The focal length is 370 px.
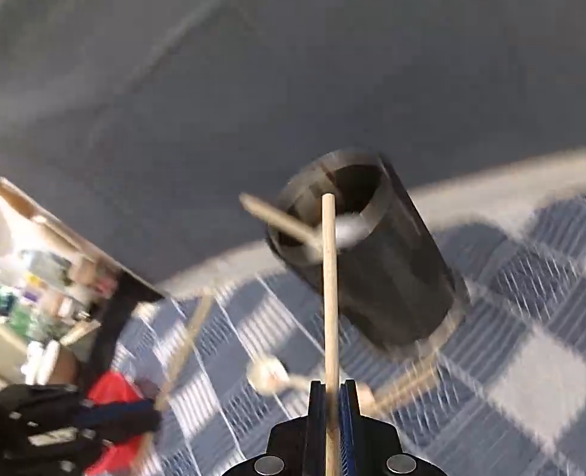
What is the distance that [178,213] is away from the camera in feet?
1.834

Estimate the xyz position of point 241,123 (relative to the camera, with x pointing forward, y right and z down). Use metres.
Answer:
(0.408, -0.060, -0.132)

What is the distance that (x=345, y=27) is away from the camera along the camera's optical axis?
11.65 inches

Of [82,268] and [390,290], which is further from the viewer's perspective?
[82,268]

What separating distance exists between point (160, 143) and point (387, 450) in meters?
0.454

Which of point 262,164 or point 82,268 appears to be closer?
point 262,164

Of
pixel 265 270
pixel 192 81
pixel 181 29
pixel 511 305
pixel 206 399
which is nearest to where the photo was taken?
pixel 511 305

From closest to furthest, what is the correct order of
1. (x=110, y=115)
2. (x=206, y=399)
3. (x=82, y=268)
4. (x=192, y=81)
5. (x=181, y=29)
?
(x=181, y=29)
(x=192, y=81)
(x=110, y=115)
(x=206, y=399)
(x=82, y=268)

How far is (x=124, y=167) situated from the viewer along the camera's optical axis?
1.624 ft

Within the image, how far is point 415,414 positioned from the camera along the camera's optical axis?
0.282 m

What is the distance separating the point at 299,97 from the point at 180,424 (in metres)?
0.447

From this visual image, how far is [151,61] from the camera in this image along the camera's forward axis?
354 millimetres

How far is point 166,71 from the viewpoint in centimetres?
36.3

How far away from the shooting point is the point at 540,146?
1.098ft

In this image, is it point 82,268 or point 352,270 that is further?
point 82,268

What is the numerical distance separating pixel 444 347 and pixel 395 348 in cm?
4.7

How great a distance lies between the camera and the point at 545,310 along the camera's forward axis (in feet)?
0.860

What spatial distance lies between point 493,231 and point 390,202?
16.8 centimetres

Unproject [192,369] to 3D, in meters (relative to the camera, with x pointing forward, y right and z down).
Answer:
(0.512, -0.153, 0.190)

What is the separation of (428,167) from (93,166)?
1.542 feet

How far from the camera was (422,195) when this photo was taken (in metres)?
0.436

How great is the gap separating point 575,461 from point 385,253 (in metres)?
0.217

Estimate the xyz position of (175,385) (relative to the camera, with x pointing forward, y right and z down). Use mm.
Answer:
(516, -185, 219)
